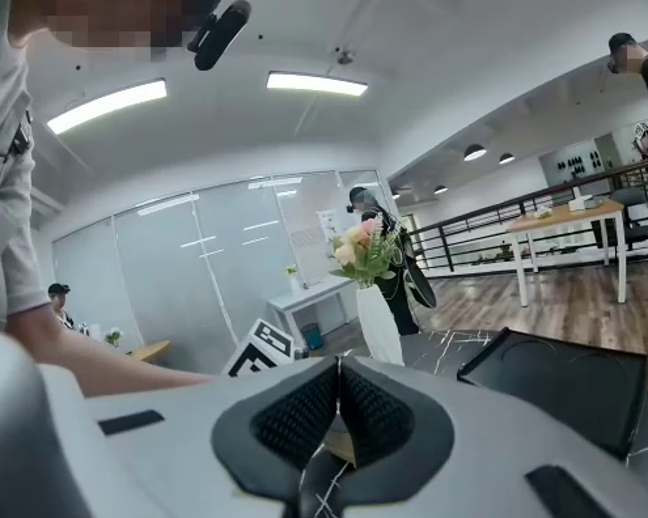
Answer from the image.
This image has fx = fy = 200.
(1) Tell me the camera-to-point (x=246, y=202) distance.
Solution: From where the picture was taken, point (x=246, y=202) is about 261 cm away.
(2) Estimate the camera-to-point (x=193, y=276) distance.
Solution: The distance from the camera to point (x=193, y=276) is 224 cm.
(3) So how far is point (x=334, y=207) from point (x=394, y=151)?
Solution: The Euclidean distance from point (x=334, y=207) to point (x=394, y=151) measures 160 cm.
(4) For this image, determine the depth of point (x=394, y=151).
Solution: The camera sees point (x=394, y=151) at a depth of 321 cm.
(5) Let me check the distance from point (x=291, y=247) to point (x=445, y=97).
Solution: The direct distance between point (x=291, y=247) and point (x=445, y=97) works out to 311 cm.
